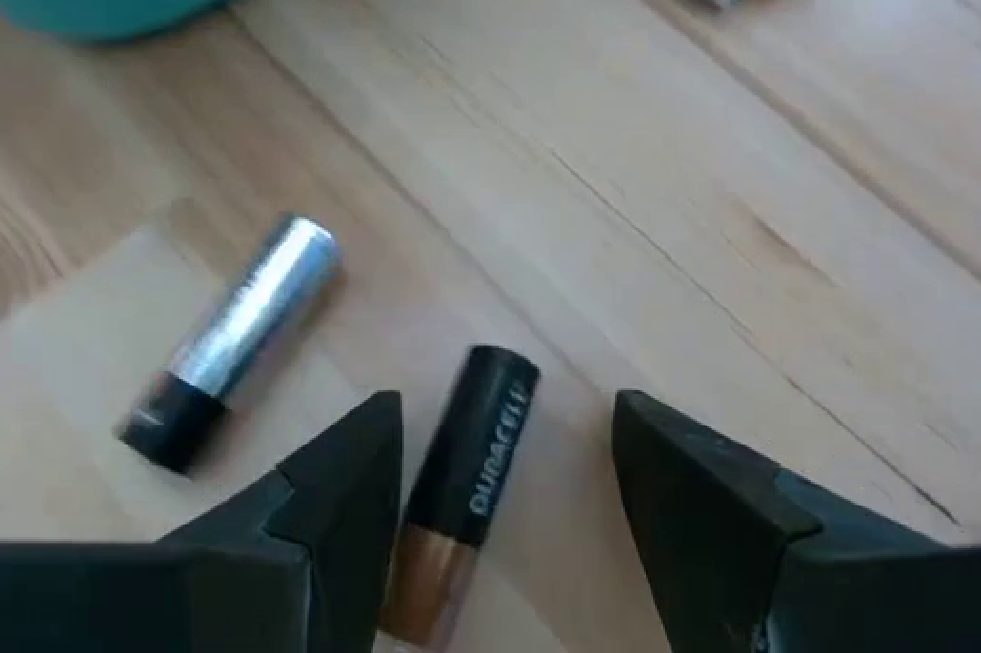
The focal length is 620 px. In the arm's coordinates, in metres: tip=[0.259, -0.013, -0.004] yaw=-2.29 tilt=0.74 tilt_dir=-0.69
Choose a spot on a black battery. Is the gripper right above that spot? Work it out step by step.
Black battery: pixel (467, 473)
Going straight down, the gripper lands at: (505, 418)
Gap right in the image ≈ -0.007 m
Gap up in the image ≈ -0.010 m
Image right, in the arm's axes = (cos(yaw), sin(yaw)) = (cos(-2.29), sin(-2.29)) = (-0.659, -0.752)
Image up, in the arm's axes = (-sin(yaw), cos(yaw)) = (0.752, -0.659)
Move = gap right × image right + gap up × image up = -0.007 × (-0.659, -0.752) + (-0.010) × (0.752, -0.659) = (-0.003, 0.012) m
New position = tip + move = (0.259, -0.013) + (-0.003, 0.012) = (0.256, -0.001) m
Length of the move = √((-0.003)² + 0.012²) = 0.012 m
Lined up (within 0.02 m)? 0.012 < 0.02, so yes
